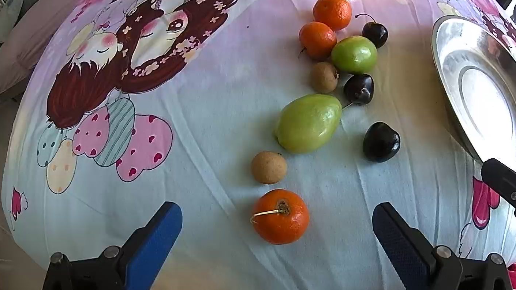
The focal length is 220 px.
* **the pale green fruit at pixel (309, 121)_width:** 0.037m.
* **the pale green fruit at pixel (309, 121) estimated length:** 0.052m.
